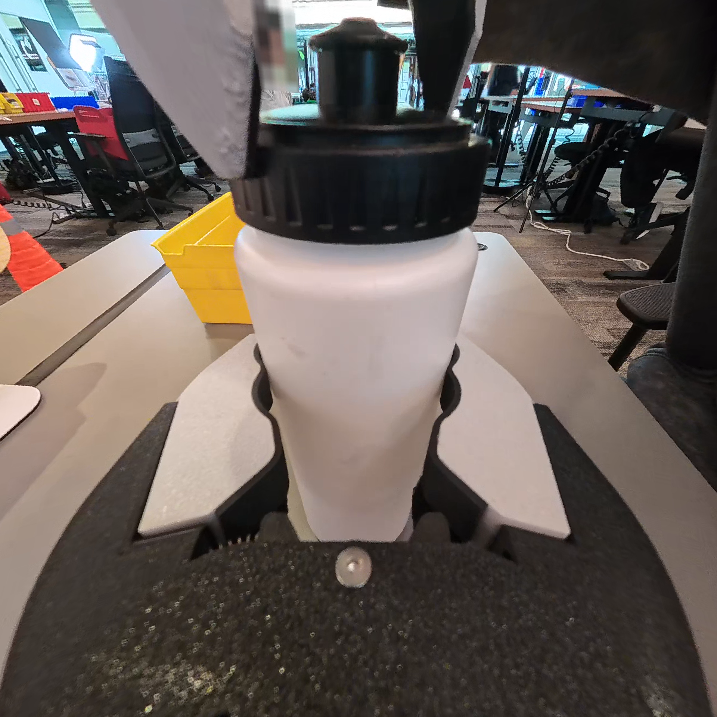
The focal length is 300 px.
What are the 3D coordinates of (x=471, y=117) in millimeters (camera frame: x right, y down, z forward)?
(1285, -2747, 3423)

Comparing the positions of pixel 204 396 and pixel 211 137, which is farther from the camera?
pixel 204 396

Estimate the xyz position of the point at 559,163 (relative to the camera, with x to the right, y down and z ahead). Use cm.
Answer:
(240.5, -232.9, 359.0)

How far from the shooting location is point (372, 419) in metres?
0.095

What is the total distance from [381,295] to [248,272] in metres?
0.034

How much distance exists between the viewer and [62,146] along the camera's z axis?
7.560 ft

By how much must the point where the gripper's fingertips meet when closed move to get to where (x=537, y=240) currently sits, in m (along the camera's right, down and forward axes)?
(1.383, -0.897, 2.172)

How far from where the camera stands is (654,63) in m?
0.218

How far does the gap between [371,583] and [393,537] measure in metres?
0.141

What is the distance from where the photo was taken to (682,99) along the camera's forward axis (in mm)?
234

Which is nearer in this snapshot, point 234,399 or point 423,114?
point 423,114

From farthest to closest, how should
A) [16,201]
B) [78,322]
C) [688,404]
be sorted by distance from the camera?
[16,201] → [78,322] → [688,404]

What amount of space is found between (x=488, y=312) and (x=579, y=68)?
22.4 cm

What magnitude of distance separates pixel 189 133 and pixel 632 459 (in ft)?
1.051

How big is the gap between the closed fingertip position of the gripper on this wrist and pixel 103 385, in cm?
29.5

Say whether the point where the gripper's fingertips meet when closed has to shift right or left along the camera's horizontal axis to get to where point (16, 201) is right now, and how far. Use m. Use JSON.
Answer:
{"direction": "left", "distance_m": 3.557}

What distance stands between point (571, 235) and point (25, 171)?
5800 millimetres

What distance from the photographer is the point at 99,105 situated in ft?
8.372

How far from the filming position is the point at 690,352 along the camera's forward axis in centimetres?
33.9

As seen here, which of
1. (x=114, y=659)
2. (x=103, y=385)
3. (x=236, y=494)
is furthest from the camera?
(x=103, y=385)

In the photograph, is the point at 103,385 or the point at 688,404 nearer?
the point at 103,385

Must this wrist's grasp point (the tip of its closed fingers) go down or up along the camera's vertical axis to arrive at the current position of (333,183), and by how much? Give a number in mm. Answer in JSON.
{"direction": "up", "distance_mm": 23}

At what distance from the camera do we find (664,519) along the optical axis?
0.652 feet

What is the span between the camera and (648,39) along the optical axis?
0.207m

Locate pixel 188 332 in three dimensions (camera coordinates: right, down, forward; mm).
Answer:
(-205, -31, 361)

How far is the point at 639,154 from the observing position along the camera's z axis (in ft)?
6.491

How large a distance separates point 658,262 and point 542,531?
2496mm
